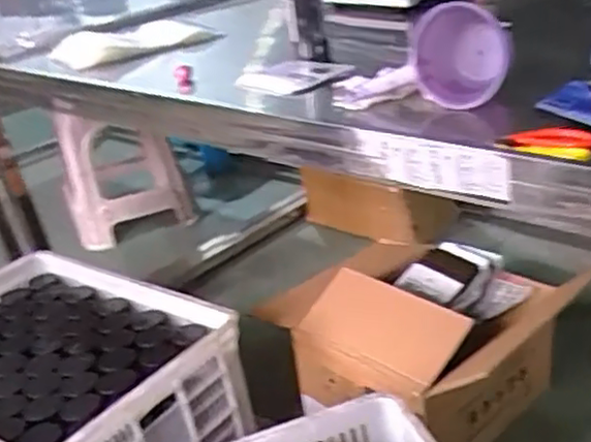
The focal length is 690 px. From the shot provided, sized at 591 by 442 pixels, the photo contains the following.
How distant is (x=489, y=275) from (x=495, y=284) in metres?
0.03

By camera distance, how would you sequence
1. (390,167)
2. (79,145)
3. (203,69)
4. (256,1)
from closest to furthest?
(390,167), (203,69), (256,1), (79,145)

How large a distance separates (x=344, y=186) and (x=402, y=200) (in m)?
0.22

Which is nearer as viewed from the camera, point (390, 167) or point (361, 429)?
point (390, 167)

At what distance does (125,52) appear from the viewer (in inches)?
54.16

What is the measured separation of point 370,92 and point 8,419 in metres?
0.78

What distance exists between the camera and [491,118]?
3.003 feet

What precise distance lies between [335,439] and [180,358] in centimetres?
32.2

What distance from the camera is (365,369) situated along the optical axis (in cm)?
122.3

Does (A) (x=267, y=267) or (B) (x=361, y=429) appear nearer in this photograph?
(B) (x=361, y=429)

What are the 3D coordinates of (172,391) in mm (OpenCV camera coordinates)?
(-201, 284, 1164)

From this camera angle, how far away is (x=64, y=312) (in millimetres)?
1451

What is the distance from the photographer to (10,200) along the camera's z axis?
1.81 m

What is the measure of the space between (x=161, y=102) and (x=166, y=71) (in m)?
0.16

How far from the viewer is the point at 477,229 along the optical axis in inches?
79.42

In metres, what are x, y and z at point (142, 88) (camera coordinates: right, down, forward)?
(-0.250, -0.218, 1.243)

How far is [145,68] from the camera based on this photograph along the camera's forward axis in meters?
1.29

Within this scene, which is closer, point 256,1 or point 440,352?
point 440,352

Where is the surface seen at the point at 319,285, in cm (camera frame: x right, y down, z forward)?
(5.1, 13.1, 139.9)

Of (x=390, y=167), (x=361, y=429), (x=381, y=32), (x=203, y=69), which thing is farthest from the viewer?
(x=381, y=32)

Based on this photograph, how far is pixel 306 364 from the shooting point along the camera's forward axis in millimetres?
1342

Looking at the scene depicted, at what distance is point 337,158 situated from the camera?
926 millimetres

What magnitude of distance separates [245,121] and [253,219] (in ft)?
4.23
